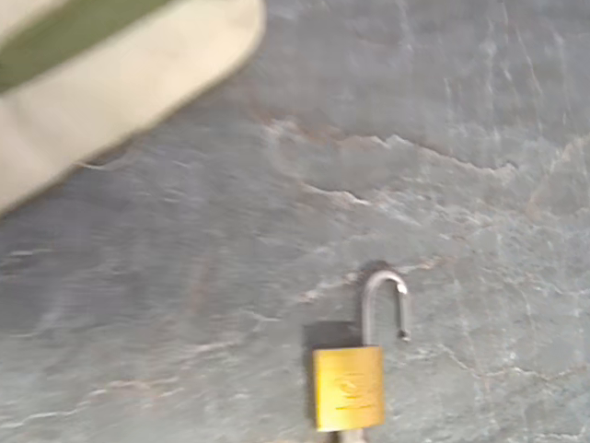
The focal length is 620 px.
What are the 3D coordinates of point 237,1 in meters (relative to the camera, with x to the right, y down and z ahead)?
(-0.019, -0.063, 0.197)

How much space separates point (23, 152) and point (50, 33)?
0.033 metres

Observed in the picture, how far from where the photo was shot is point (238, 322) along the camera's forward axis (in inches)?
7.82

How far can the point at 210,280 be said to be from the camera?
0.197 metres

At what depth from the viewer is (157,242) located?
192mm

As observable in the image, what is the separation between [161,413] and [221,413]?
1.9cm

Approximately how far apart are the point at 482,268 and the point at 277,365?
8.7 cm

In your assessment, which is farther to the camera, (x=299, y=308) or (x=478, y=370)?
(x=478, y=370)

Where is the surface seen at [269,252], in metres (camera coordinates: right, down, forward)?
(-0.009, 0.010, 0.206)

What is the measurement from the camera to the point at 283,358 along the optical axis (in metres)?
0.203

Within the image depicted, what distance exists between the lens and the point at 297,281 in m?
0.208

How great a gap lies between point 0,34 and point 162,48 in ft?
0.150

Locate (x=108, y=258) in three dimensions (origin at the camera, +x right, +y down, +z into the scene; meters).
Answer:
(-0.058, 0.011, 0.186)

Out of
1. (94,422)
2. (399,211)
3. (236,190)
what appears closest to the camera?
(94,422)

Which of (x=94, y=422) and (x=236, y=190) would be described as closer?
(x=94, y=422)

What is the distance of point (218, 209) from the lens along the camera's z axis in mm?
201

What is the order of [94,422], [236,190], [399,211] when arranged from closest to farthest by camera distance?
[94,422] → [236,190] → [399,211]

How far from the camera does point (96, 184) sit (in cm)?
18.7

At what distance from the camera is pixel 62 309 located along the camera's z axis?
7.03 inches

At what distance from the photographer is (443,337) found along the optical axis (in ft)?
0.743

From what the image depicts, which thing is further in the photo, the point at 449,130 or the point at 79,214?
the point at 449,130

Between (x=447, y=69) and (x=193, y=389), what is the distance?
0.471 ft
